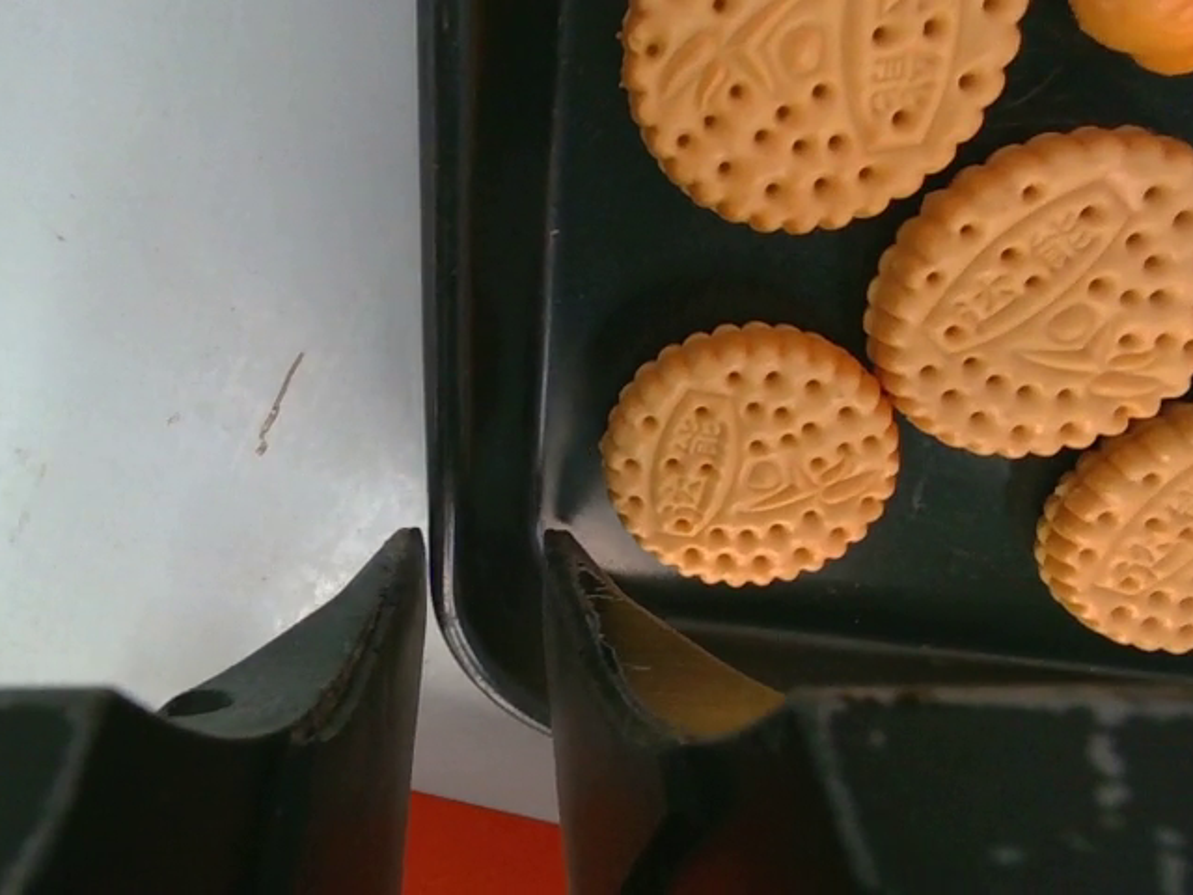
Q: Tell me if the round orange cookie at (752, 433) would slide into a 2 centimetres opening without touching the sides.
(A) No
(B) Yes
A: A
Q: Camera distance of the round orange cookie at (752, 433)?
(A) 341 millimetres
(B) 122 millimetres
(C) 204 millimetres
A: B
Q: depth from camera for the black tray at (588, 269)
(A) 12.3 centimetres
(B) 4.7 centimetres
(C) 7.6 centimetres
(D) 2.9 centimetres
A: A
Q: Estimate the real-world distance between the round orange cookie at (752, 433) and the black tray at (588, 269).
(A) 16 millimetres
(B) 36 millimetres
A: B
